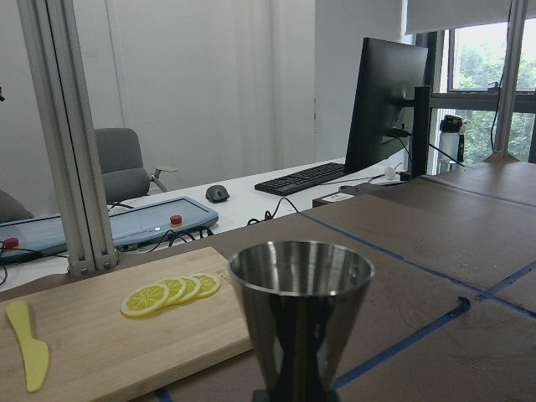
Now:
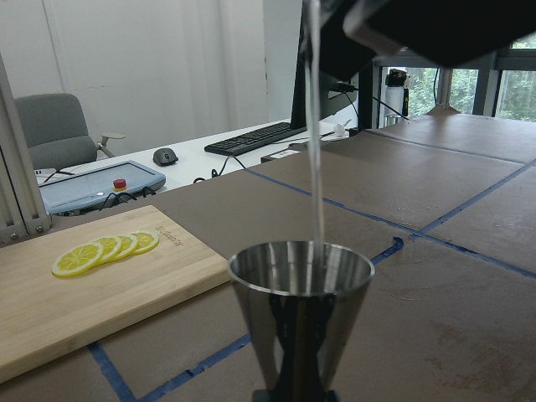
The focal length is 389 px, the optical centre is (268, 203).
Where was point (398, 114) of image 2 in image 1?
[453, 160]
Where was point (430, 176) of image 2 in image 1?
[493, 230]
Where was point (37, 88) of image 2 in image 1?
[100, 122]
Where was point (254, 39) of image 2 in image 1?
[304, 81]
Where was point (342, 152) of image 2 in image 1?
[397, 199]
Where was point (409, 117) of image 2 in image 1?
[464, 164]
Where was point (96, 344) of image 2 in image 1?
[163, 391]
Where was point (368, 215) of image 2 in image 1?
[429, 270]
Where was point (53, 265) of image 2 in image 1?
[121, 303]
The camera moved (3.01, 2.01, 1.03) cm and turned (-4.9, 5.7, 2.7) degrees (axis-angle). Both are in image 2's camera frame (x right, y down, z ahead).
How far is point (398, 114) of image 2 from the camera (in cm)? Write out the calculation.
Match in image 1: (453, 160)
Lens distortion: small
Without the rotation = (453, 160) rotated by (4.9, -5.7, -2.7) degrees = (407, 121)
Shift in x = 407 - 398 = 9 px, too small to triangulate
Depth by eye ≈ 123.9 cm
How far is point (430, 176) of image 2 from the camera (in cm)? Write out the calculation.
Match in image 1: (493, 230)
Lens distortion: small
Without the rotation = (493, 230) rotated by (4.9, -5.7, -2.7) degrees = (444, 187)
Shift in x = 444 - 430 = 14 px
Pixels from centre = 444 - 268 = 176 px
Depth = (focal length × move right - pixels from centre × move ahead) / shift = (389 × 3.01 - 176 × 1.03) / 14 = (1170.89 - 181.28) / 14 = 989.61 / 14 = 70.7 cm
